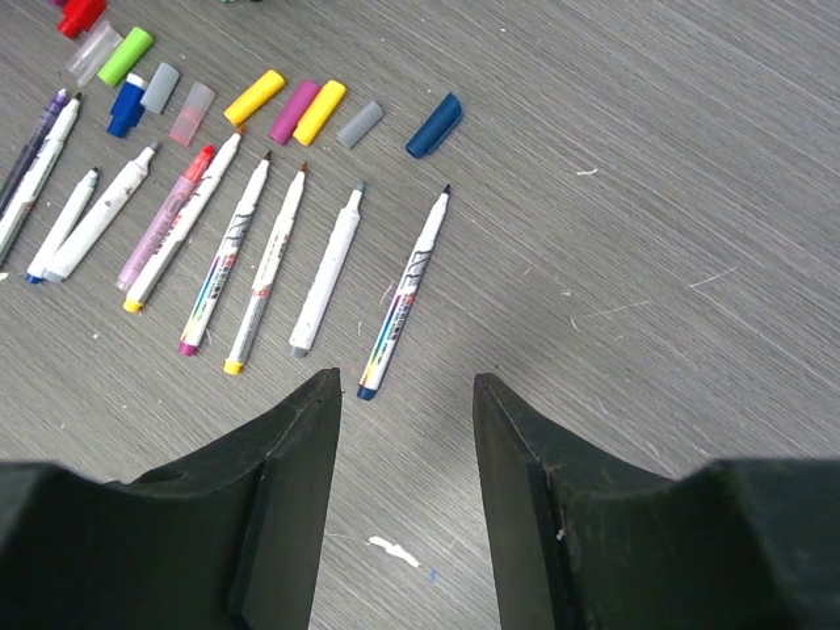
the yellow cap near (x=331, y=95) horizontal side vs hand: left
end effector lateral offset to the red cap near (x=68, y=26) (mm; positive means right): -223
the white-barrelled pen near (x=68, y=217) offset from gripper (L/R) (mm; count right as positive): -218
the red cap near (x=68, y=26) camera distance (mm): 334
